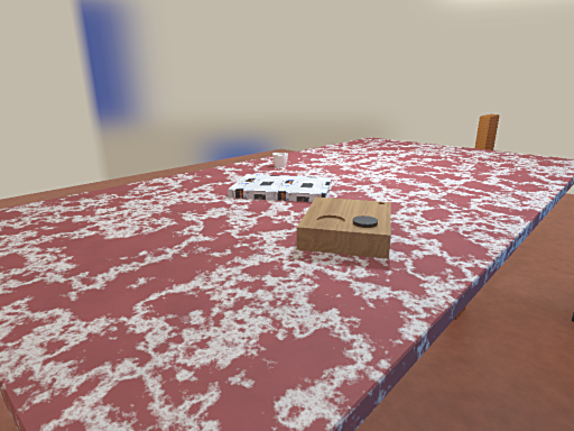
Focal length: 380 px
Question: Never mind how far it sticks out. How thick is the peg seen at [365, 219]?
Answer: ~38 millimetres

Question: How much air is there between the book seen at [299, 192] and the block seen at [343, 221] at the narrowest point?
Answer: ~85 millimetres

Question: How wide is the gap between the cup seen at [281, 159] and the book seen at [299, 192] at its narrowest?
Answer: ~170 millimetres

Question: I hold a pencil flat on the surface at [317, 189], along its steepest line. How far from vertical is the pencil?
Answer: ~89 degrees

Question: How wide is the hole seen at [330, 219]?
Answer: ~45 millimetres

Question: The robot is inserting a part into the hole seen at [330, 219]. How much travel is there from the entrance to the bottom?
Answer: ~4 millimetres

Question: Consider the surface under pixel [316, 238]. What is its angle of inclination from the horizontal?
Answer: ~90 degrees

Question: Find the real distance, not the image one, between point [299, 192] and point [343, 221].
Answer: ~230 millimetres

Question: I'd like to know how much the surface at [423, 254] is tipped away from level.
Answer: ~0 degrees

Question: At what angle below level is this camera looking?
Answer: ~19 degrees

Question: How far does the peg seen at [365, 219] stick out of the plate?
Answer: ~6 millimetres

